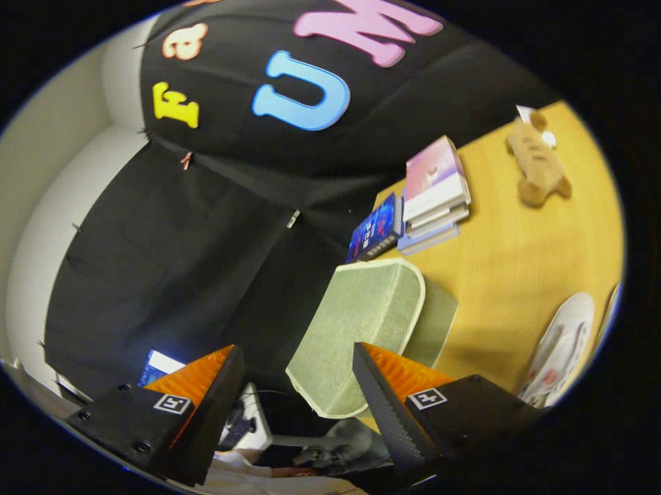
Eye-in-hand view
Question: Between the green fabric storage box @ column 438, row 320 and the point at column 134, row 188, which is nearer the lens?
Answer: The green fabric storage box @ column 438, row 320.

Question: Say how far the dark blue book @ column 376, row 230 is from the green fabric storage box @ column 438, row 320. No need to be exact.
Answer: 36cm.

Question: The point at column 434, row 192 vs the black cloth wall @ column 183, row 261: is the first one farther from the camera?
Answer: No.

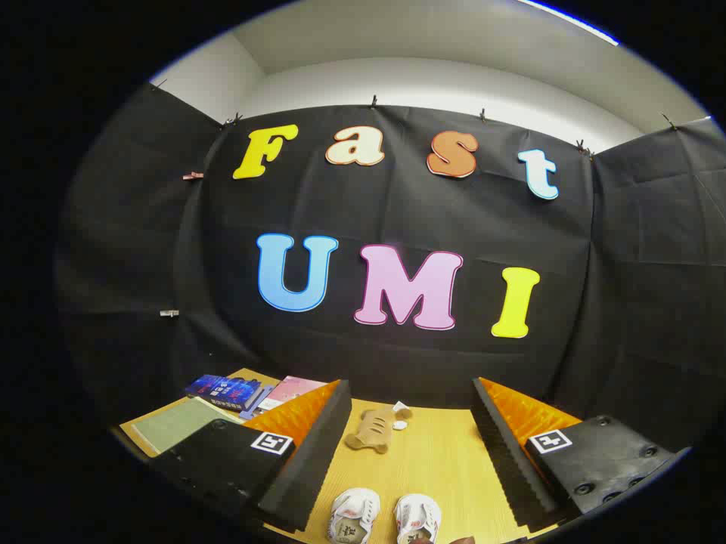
Question: Between the pink booklet @ column 288, row 391 and the small tan soft toy @ column 371, row 432, which is nearer the lens?
Answer: The small tan soft toy.

Question: Say how far the pink booklet @ column 288, row 391 is from the small tan soft toy @ column 371, row 432. No need to be exact.
Answer: 29cm.

Question: The blue packet @ column 224, row 391 vs the point at column 249, row 293: is the first one farther from the camera?
Answer: No.

